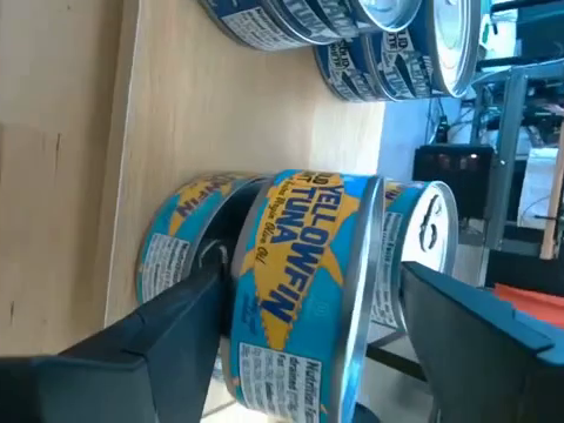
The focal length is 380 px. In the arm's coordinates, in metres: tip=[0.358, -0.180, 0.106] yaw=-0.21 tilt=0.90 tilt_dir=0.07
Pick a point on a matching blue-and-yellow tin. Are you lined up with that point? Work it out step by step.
Matching blue-and-yellow tin: pixel (174, 240)
Spot straight below the gripper: (115, 228)
Gap right in the image ≈ -0.011 m (measured parallel to the ground, though from here the point appears right of the landing spot)
Gap up in the image ≈ 0.005 m (measured parallel to the ground, though from here the point appears below the landing spot)
Image right, in the arm's axes = (cos(yaw), sin(yaw)) = (cos(-0.21), sin(-0.21)) = (0.978, -0.208)
Image up, in the arm's axes = (-sin(yaw), cos(yaw)) = (0.208, 0.978)
Move = gap right · image right + gap up · image up = -0.011 · (0.978, -0.208) + 0.005 · (0.208, 0.978) = (-0.010, 0.007) m
New position = tip + move = (0.358, -0.180) + (-0.010, 0.007) = (0.348, -0.173) m
Distance to move = √((-0.010)² + 0.007²) = 0.012 m
Lined up (within 0.02 m)? 0.012 < 0.02, so yes
